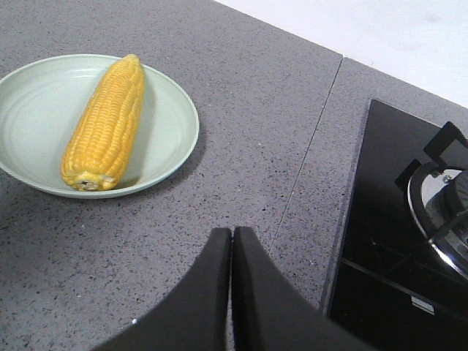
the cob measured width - 48mm
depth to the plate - 374mm
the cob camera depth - 288mm
